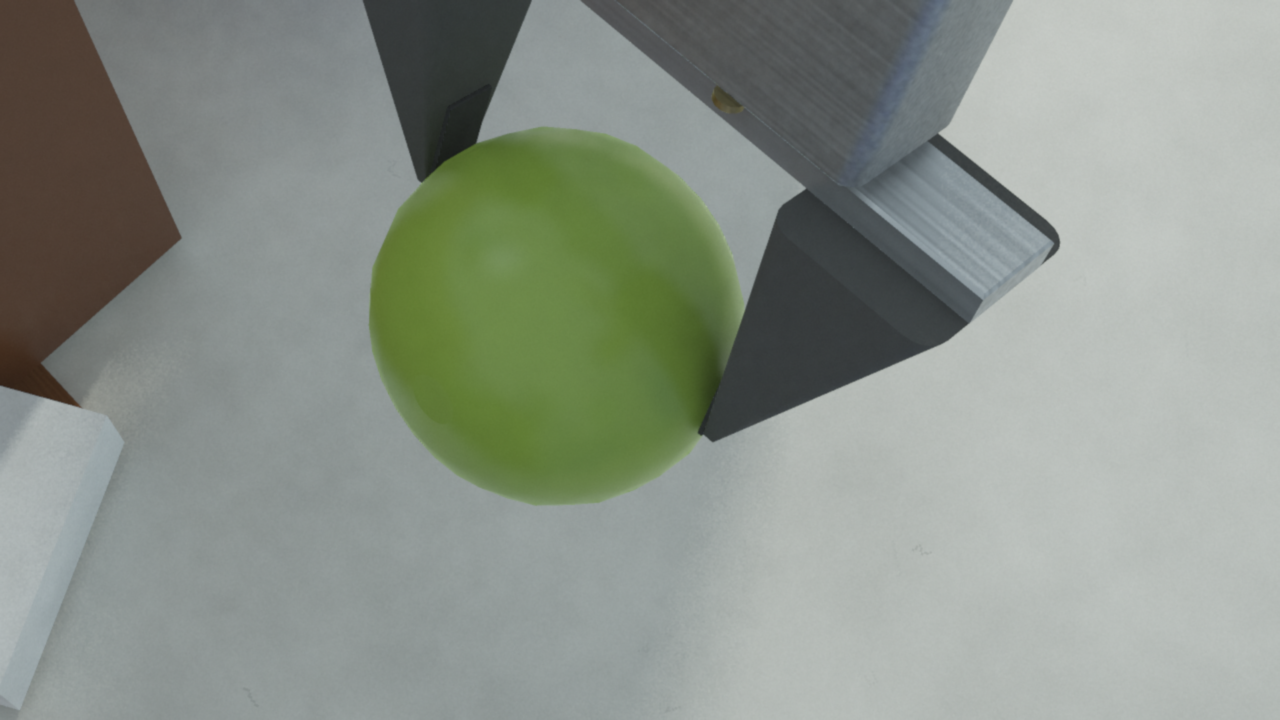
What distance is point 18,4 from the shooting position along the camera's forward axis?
438mm

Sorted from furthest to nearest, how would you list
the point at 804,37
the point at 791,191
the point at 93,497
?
the point at 791,191
the point at 93,497
the point at 804,37

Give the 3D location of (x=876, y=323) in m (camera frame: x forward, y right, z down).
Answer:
(0.286, 0.032, -0.005)

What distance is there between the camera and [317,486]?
54.5cm

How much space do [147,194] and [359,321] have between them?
0.065 metres

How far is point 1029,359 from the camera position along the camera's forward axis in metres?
0.561

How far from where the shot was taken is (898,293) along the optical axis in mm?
287

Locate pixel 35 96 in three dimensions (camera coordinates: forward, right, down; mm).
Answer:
(466, -133, -58)

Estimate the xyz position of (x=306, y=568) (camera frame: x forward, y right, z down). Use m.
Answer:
(0.537, -0.085, 0.053)

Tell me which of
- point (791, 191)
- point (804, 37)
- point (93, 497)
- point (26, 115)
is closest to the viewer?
point (804, 37)

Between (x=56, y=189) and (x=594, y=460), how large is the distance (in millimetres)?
219

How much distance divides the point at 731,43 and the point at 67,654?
0.311 metres

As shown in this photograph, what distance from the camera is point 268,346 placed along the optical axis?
1.834ft

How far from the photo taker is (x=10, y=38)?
1.457 feet

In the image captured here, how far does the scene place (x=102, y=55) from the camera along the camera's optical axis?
0.589m

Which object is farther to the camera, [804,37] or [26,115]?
[26,115]

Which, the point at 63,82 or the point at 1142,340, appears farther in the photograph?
the point at 1142,340

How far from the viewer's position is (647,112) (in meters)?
0.585

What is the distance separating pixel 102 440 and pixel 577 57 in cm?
16.9

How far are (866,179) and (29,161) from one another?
26.1 cm

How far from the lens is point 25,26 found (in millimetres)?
445
